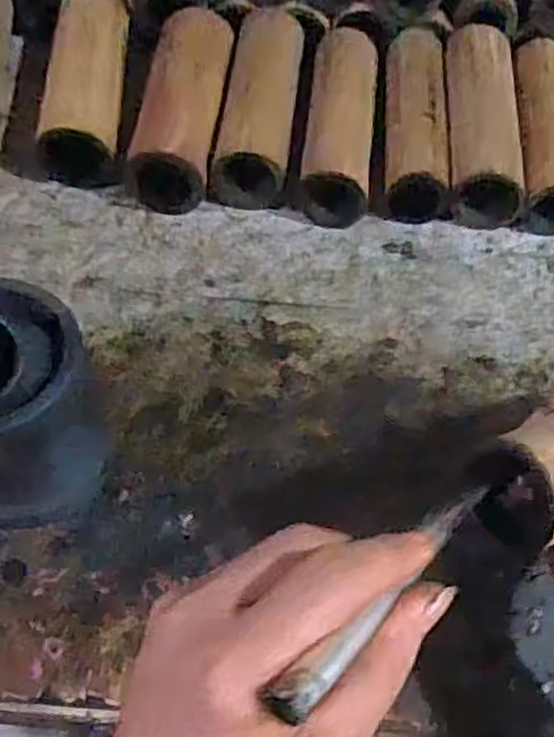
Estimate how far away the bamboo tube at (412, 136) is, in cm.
60.0
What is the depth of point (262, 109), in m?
0.591
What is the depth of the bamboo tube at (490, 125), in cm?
61.1
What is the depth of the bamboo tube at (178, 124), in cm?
60.0
